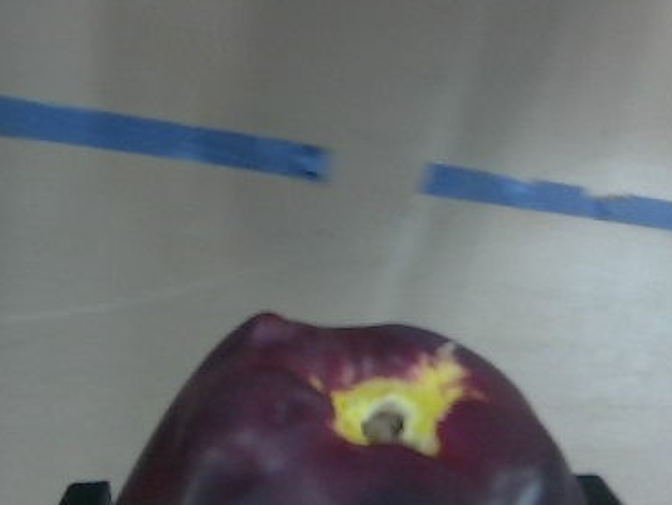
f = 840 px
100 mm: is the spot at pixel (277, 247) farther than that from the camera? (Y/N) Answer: Y
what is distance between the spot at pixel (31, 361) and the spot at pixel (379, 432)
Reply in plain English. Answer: They're about 131 mm apart.
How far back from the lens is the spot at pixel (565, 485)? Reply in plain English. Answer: 151 mm from the camera.
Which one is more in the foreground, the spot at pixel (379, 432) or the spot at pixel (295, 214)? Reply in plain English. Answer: It looks like the spot at pixel (379, 432) is nearer.
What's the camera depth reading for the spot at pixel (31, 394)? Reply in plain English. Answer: Maybe 232 mm.
